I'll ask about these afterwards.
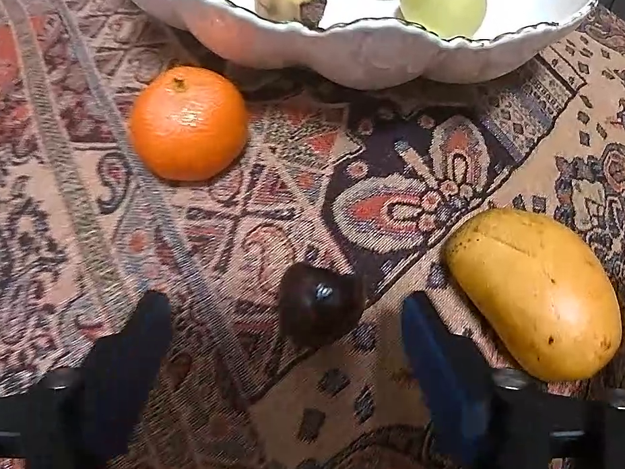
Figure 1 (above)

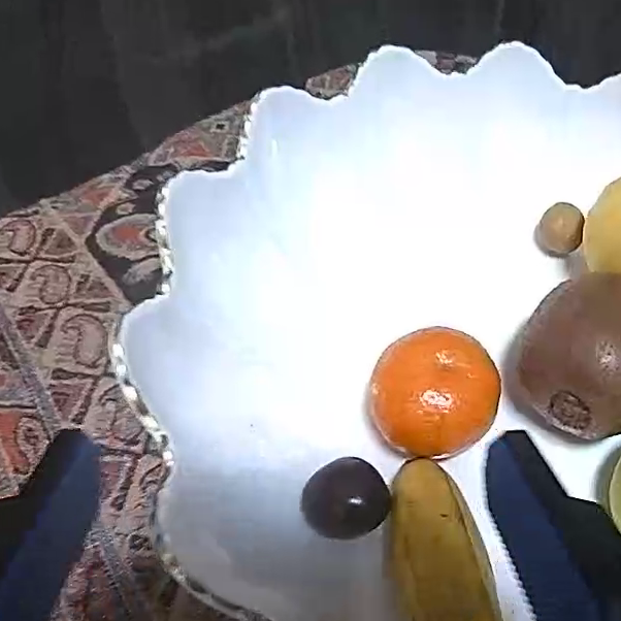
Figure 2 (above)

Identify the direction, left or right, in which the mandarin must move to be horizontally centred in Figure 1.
right
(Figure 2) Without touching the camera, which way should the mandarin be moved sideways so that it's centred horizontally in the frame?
left
